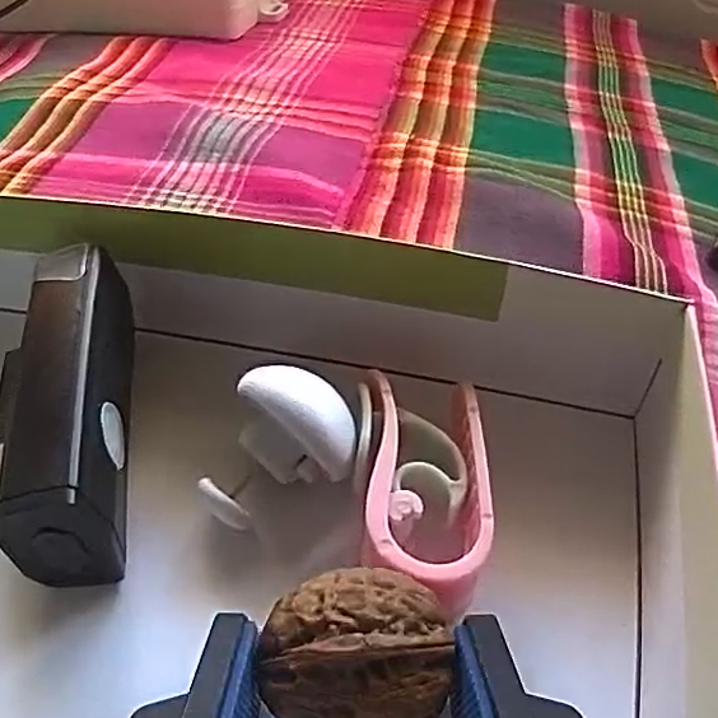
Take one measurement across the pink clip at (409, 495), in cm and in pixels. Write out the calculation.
Actual size ≈ 2.2 cm
Edge pixels: (364, 495), (490, 495)
Size in pixels = 490 - 364 = 126 px
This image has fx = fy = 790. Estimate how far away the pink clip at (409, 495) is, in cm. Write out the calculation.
Distance = focal length × actual size / size in pixels = 790 × 2.2 / 126 = 13.8 cm
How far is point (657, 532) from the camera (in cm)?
13.9
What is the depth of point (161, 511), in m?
0.15
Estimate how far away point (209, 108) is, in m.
0.25
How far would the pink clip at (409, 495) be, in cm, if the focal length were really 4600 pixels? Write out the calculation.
Distance = focal length × actual size / size in pixels = 4600 × 2.2 / 126 = 80.3 cm
